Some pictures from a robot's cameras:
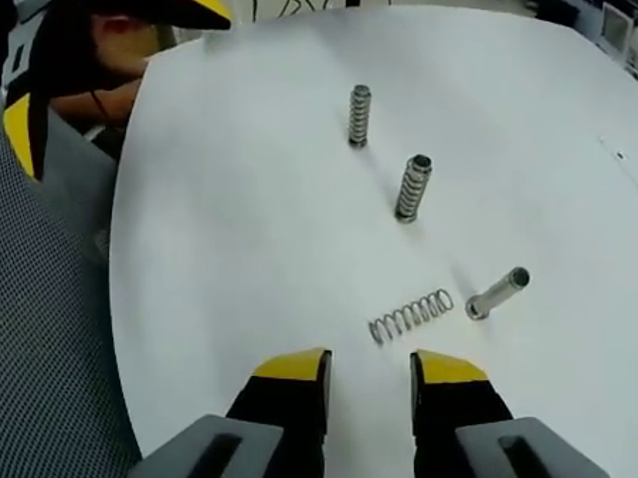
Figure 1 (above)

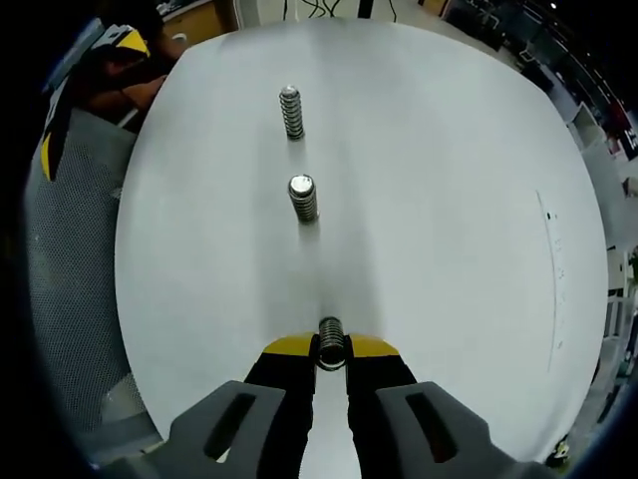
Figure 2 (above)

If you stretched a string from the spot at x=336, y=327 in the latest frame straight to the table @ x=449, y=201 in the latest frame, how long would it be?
15 cm

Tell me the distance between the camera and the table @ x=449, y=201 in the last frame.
17 cm

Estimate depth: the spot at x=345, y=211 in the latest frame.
17 cm

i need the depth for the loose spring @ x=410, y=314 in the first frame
18 cm

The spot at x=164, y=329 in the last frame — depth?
14 cm

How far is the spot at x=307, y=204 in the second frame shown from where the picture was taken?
12 cm

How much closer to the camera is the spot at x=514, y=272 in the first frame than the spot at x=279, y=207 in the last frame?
4 cm

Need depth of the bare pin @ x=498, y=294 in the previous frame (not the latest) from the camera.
14 cm

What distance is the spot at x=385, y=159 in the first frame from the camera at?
24 cm

